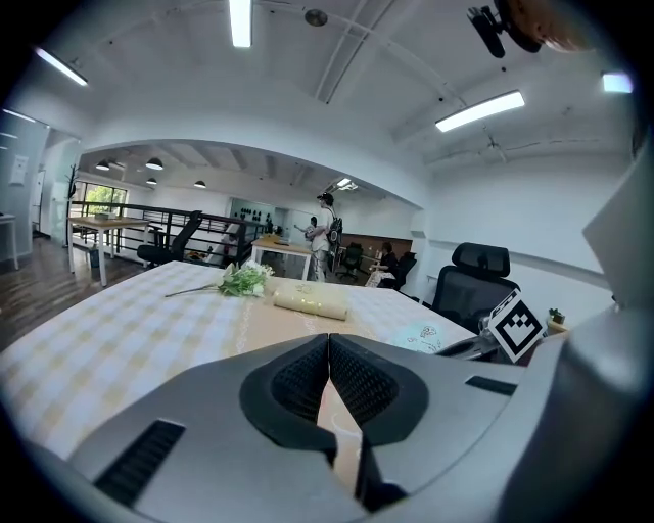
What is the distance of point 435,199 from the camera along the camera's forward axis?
3115 millimetres

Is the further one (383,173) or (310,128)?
(383,173)

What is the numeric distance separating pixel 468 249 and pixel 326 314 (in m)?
0.97

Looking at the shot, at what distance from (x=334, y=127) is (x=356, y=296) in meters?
3.09

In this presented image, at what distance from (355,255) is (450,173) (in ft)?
10.69

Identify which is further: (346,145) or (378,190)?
(378,190)

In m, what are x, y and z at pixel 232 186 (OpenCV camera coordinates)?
(-2.898, -2.269, 4.084)

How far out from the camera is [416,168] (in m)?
3.05

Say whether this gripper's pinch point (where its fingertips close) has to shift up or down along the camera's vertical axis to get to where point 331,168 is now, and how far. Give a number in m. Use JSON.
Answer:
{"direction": "up", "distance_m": 1.665}

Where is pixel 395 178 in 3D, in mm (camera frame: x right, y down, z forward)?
(1481, -1742, 2913)

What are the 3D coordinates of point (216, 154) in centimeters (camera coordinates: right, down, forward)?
(-328.8, -314.1, 349.8)

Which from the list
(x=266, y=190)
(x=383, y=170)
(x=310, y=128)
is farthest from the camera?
(x=266, y=190)

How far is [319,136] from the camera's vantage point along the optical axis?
2292mm

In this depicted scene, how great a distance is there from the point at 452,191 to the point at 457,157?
74.5 cm

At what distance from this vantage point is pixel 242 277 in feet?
1.52

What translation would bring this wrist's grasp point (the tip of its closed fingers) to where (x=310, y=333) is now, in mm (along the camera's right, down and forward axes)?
(-47, 123, 237)

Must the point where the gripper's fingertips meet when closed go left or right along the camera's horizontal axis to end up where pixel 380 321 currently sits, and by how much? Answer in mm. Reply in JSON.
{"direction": "right", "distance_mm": 171}

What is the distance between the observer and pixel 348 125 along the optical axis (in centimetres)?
239.5

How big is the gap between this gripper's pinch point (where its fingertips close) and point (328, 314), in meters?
0.34

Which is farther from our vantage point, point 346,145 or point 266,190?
point 266,190

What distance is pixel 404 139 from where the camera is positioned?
2508 mm

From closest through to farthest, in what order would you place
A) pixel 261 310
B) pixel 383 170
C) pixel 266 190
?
pixel 261 310, pixel 383 170, pixel 266 190

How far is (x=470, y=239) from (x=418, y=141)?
229.1 cm

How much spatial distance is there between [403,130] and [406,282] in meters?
3.48

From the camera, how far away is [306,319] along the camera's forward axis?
408 millimetres

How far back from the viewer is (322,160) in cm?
240.5

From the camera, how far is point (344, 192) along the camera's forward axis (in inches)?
252.99
